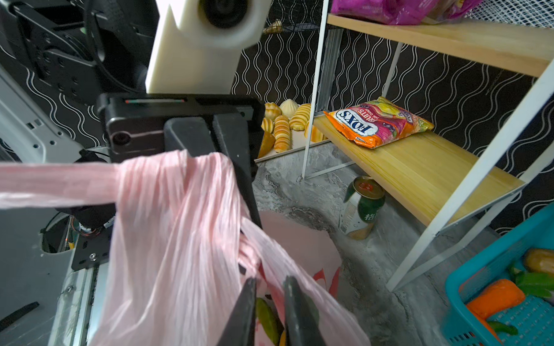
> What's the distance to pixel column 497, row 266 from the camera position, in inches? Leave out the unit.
13.0
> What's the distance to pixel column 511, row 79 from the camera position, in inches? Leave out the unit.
16.4
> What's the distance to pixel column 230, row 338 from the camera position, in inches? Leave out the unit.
2.4
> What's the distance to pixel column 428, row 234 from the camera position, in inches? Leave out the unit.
10.3
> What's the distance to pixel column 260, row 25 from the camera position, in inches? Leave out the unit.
3.6
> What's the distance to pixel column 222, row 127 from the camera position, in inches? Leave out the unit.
4.6
